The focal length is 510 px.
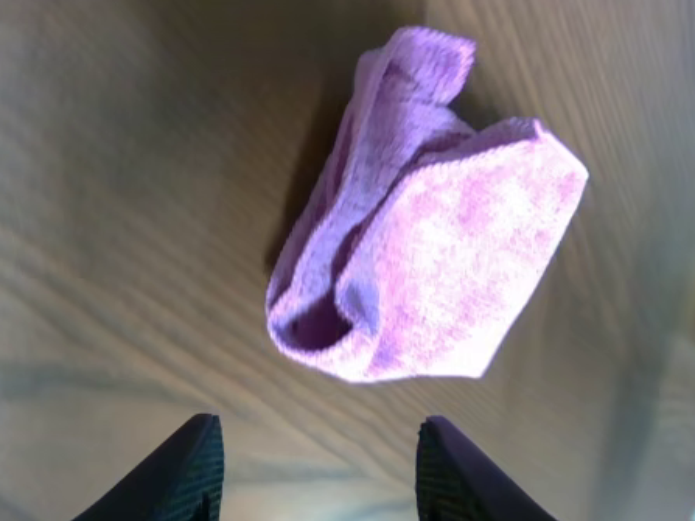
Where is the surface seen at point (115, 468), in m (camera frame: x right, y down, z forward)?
(-0.090, 0.081, 0.190)

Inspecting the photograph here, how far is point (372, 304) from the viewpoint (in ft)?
0.629

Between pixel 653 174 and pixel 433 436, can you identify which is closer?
pixel 433 436

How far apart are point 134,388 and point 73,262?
55 millimetres

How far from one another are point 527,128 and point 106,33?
0.471 feet

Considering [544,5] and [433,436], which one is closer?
[433,436]

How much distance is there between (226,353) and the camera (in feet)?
0.681

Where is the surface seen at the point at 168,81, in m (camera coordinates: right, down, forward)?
(-0.060, -0.060, 0.165)

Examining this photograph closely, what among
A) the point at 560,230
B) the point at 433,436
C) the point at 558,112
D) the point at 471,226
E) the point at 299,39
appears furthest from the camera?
the point at 558,112

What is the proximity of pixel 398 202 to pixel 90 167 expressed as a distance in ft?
0.340

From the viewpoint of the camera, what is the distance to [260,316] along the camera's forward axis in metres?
0.213

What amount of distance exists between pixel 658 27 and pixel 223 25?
1.060 ft

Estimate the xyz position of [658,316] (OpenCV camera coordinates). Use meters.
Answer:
(0.298, 0.054, 0.502)

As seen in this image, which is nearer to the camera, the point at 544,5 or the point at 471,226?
the point at 471,226

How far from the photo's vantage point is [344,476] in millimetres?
277

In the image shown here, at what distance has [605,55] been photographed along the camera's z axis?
0.323 metres

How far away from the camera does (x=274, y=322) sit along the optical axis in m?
0.180

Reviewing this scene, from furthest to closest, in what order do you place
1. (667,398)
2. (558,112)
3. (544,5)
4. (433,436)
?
1. (667,398)
2. (558,112)
3. (544,5)
4. (433,436)

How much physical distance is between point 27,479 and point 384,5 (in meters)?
0.228

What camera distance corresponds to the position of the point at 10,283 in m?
0.151

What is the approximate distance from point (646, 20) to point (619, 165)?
0.095 metres

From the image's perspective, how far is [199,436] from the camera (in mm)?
81

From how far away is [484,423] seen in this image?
1.162ft
